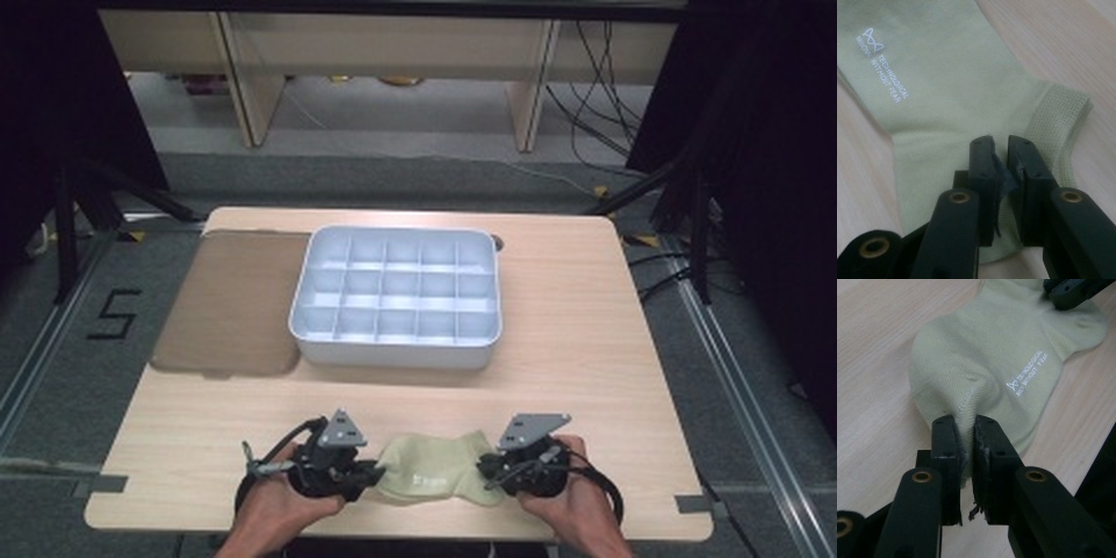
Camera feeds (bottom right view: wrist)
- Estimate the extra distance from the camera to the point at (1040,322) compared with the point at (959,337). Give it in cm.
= 4.7
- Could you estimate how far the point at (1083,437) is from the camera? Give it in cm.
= 16.8
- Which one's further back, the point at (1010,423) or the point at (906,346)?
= point at (906,346)
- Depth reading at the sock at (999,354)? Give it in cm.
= 16.0
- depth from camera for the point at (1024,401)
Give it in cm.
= 15.5
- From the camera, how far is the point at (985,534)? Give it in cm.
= 12.8
